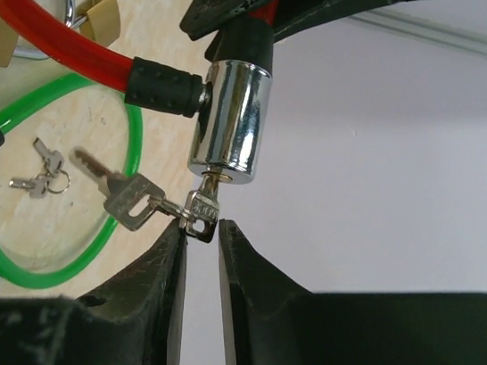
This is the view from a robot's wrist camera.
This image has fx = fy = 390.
Q: Does the cylinder at 224,153 have a width larger than 1 cm?
A: Yes.
Q: So how far away from us is the key at 35,186 in this picture?
A: 28.2 cm.
Q: Next: the cylinder at 224,153 or the small brass padlock at 100,10, which is closer to the camera?
A: The cylinder.
